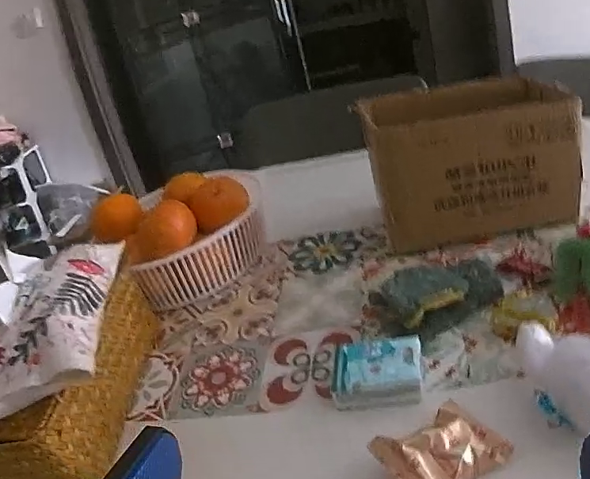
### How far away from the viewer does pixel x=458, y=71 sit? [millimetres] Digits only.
1762

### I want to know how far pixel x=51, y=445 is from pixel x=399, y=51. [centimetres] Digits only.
183.6

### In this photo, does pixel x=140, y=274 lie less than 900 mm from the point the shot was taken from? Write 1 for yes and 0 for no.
1

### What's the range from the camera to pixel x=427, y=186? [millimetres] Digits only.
499

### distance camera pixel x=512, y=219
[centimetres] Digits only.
51.3

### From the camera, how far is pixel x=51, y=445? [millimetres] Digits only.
324

